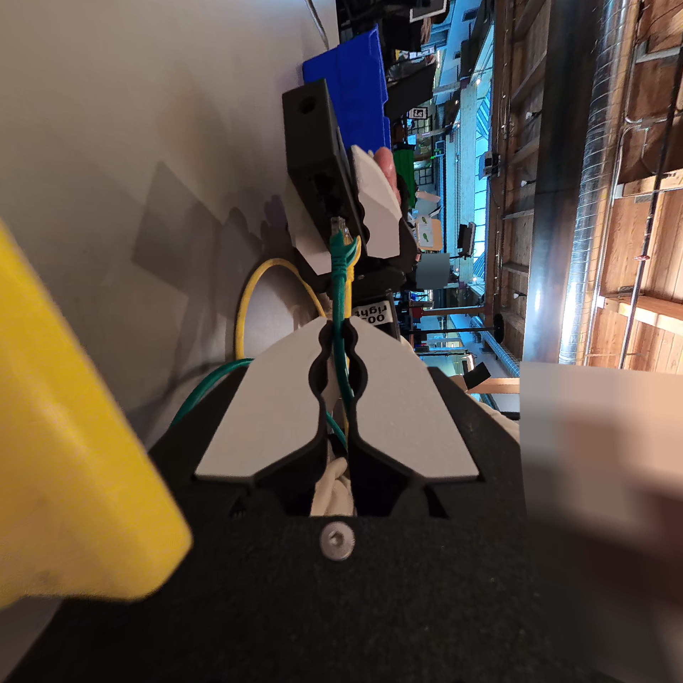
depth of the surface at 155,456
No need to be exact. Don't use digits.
Seven centimetres.

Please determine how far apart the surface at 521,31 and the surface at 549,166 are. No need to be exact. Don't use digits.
Three hundred thirty centimetres.

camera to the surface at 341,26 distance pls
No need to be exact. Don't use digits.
Two hundred fifty-three centimetres.

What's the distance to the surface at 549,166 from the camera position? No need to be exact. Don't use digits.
Three hundred fifty-four centimetres.

